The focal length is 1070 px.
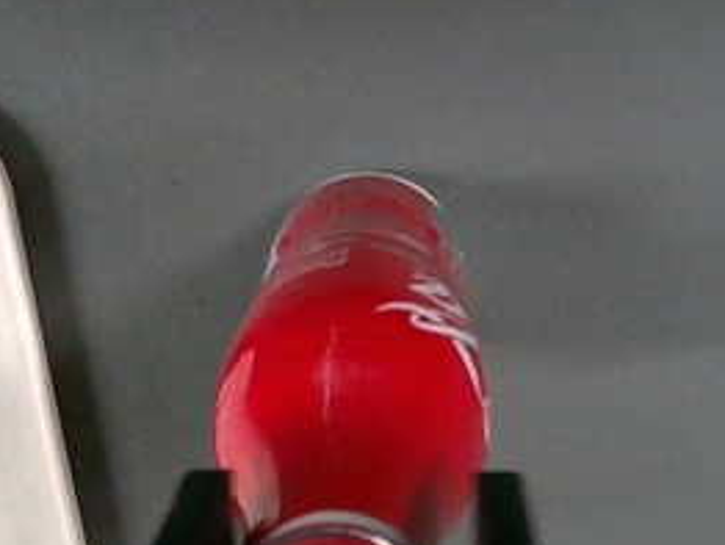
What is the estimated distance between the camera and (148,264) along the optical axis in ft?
0.974

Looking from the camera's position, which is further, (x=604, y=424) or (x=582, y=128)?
(x=604, y=424)

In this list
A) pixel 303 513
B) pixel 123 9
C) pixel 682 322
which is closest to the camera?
pixel 303 513

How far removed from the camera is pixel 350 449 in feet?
0.530

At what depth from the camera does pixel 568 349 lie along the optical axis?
0.999 ft

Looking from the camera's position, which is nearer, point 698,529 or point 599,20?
point 599,20

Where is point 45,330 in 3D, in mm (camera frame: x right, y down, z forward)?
(-88, 15, 302)

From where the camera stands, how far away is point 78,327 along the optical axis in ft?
0.991

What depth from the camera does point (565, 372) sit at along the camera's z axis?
30.6cm

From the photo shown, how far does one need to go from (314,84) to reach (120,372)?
9.8 centimetres

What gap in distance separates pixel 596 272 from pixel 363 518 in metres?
0.171

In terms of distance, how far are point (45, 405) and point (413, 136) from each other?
0.126 meters

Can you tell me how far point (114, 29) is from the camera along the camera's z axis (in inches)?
10.98

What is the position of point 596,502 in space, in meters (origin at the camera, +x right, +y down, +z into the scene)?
(0.069, 0.067, 0.318)

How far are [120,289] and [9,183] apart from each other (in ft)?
0.135

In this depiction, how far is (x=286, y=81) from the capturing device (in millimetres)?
283

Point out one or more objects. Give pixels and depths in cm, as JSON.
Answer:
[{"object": "bottle", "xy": [352, 372], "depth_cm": 17.2}]

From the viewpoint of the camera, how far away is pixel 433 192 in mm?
292
